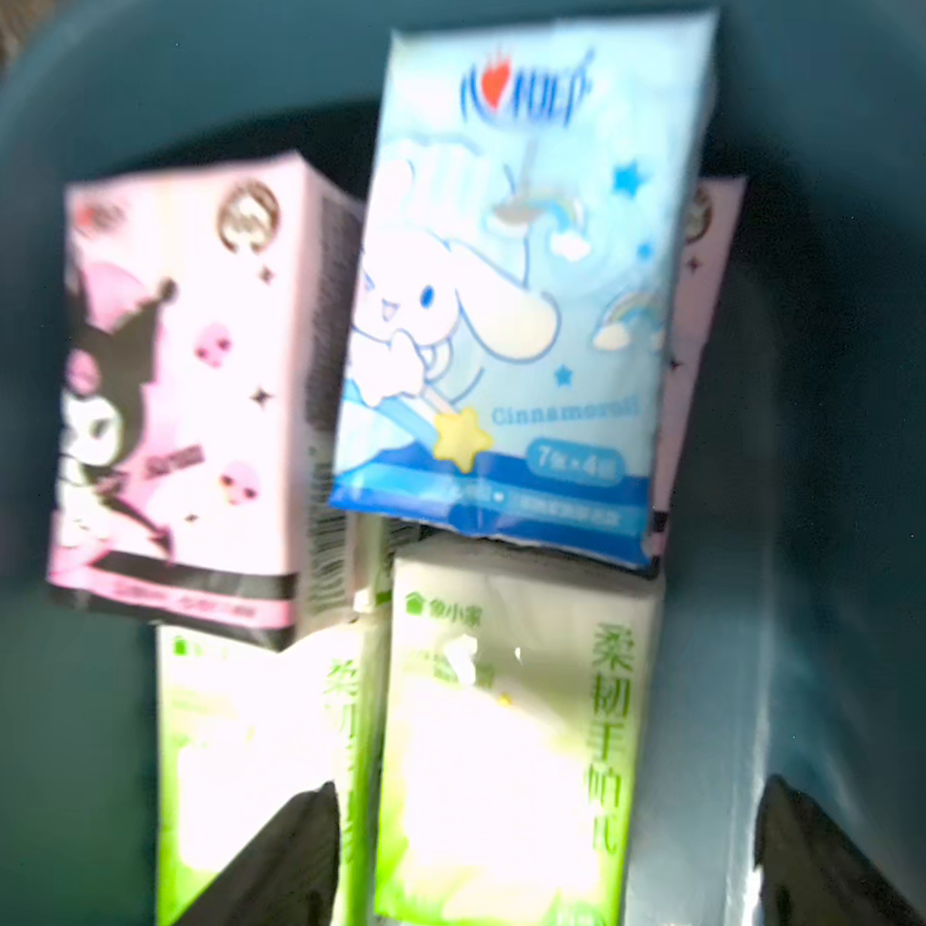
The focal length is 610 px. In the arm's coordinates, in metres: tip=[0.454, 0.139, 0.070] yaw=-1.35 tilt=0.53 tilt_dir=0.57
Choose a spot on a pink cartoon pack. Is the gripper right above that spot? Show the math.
Pink cartoon pack: at (200, 535)
Where the gripper would land: (566, 753)
Offset right in the image ≈ -0.057 m
Offset up in the image ≈ 0.039 m
Image right, in the arm's axes = (cos(yaw), sin(yaw)) = (cos(-1.35), sin(-1.35)) = (0.219, -0.976)
Image up, in the arm's axes = (-sin(yaw), cos(yaw)) = (0.976, 0.219)
Move = offset right · image right + offset up · image up = -0.057 · (0.219, -0.976) + 0.039 · (0.976, 0.219) = (0.026, 0.064) m
Goal = tip + move = (0.454, 0.139) + (0.026, 0.064) = (0.480, 0.203) m
Length of the move = √(0.026² + 0.064²) = 0.069 m
Lined up (within 0.02 m)? 0.069 ≥ 0.02, so no
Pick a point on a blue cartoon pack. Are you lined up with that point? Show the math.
Blue cartoon pack: at (540, 126)
Where the gripper would land: (566, 753)
Offset right in the image ≈ -0.001 m
Offset up in the image ≈ 0.098 m
Image right, in the arm's axes = (cos(yaw), sin(yaw)) = (cos(-1.35), sin(-1.35)) = (0.219, -0.976)
Image up, in the arm's axes = (-sin(yaw), cos(yaw)) = (0.976, 0.219)
Move = offset right · image right + offset up · image up = -0.001 · (0.219, -0.976) + 0.098 · (0.976, 0.219) = (0.095, 0.022) m
Goal = tip + move = (0.454, 0.139) + (0.095, 0.022) = (0.549, 0.161) m
Length of the move = √(0.095² + 0.022²) = 0.098 m
Lined up (within 0.02 m)? 0.098 ≥ 0.02, so no
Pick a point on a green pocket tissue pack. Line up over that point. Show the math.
Green pocket tissue pack: at (522, 634)
Where the gripper would land: (566, 753)
Offset right in the image ≈ -0.009 m
Offset up in the image ≈ 0.021 m
Image right, in the arm's axes = (cos(yaw), sin(yaw)) = (cos(-1.35), sin(-1.35)) = (0.219, -0.976)
Image up, in the arm's axes = (-sin(yaw), cos(yaw)) = (0.976, 0.219)
Move = offset right · image right + offset up · image up = -0.009 · (0.219, -0.976) + 0.021 · (0.976, 0.219) = (0.019, 0.013) m
Goal = tip + move = (0.454, 0.139) + (0.019, 0.013) = (0.473, 0.152) m
Length of the move = √(0.019² + 0.013²) = 0.023 m
Lined up before the move (within 0.02 m)? 0.023 ≥ 0.02, so no
